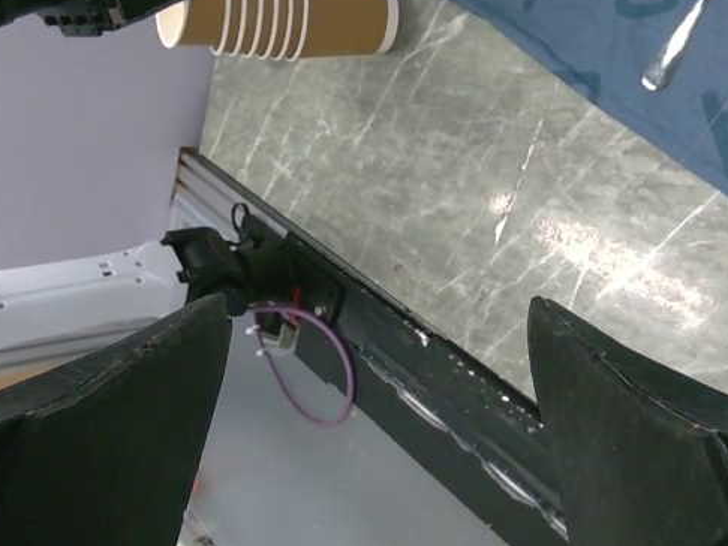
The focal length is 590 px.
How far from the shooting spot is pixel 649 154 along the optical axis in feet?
1.289

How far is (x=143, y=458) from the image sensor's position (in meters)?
0.105

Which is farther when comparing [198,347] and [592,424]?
[198,347]

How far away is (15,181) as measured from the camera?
74.3 cm

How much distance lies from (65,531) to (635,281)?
1.322 feet

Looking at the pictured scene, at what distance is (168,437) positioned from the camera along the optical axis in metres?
0.116

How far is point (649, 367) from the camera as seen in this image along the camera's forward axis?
0.097 meters

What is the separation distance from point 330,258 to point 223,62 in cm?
32.9

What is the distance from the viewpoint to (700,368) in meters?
0.384

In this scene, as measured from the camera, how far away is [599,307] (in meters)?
0.431

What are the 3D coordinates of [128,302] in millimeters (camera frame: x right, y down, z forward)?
(-216, 27, 555)

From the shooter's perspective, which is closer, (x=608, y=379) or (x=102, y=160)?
(x=608, y=379)

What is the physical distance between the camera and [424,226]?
54.8 centimetres

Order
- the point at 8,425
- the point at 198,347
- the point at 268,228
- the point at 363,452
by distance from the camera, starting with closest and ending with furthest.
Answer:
the point at 8,425
the point at 198,347
the point at 363,452
the point at 268,228

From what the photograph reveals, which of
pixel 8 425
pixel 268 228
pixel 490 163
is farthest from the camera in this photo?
pixel 268 228

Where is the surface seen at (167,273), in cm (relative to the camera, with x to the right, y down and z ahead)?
(-18.7, -0.1, 57.3)

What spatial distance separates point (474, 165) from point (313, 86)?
9.41 inches

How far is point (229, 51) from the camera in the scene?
477mm

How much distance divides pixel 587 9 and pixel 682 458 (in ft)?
1.384

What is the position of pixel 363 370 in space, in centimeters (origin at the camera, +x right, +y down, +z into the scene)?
(0.0, 10.1, 62.2)

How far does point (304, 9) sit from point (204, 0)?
3.24 inches

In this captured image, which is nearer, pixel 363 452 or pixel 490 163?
pixel 490 163

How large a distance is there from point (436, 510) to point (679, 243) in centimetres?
33.6
